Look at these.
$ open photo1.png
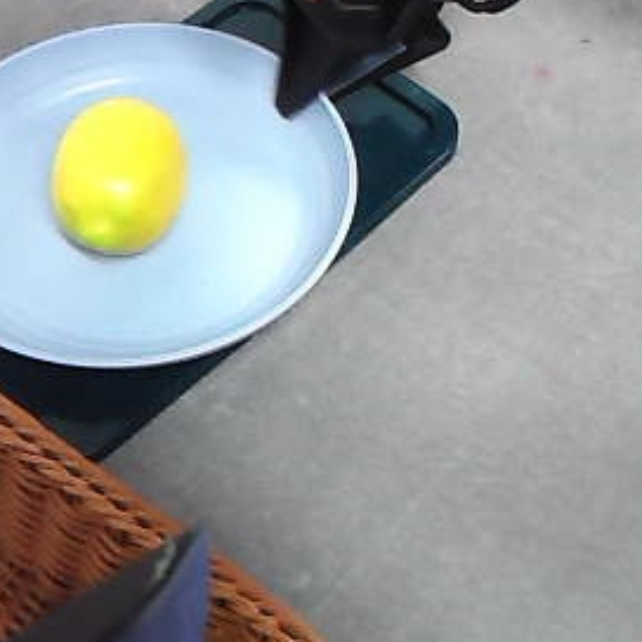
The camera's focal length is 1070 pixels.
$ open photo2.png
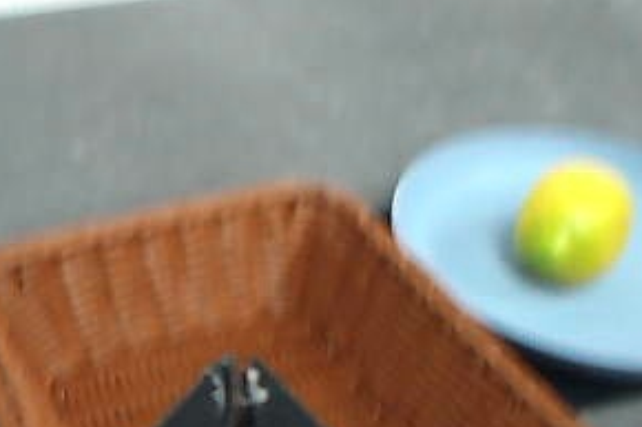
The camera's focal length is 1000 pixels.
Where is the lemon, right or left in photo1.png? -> Left
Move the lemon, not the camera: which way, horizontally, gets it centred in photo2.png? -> Left
